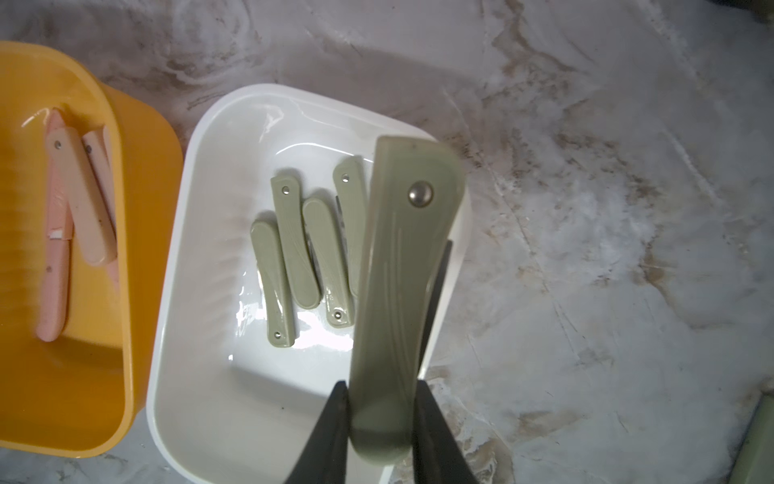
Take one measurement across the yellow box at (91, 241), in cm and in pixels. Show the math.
True size ≈ 22.4 cm
Edge pixels: (91, 74), (91, 455)
Size in pixels = 455 - 74 = 381 px
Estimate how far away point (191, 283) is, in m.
0.185
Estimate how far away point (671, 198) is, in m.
0.200
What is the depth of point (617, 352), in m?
0.218
